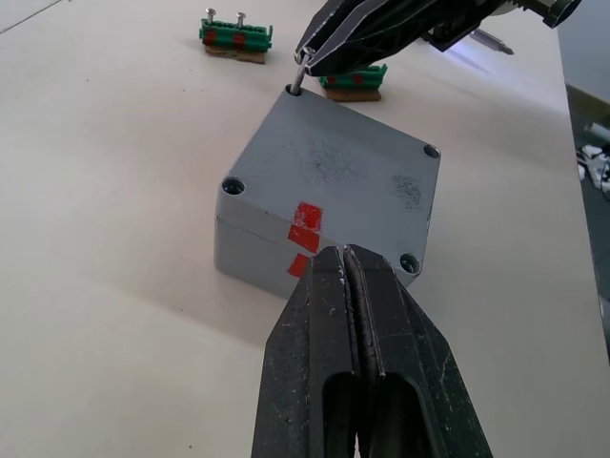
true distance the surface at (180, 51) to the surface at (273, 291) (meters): 0.163
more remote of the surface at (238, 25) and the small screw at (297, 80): surface at (238, 25)
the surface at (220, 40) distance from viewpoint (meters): 0.225
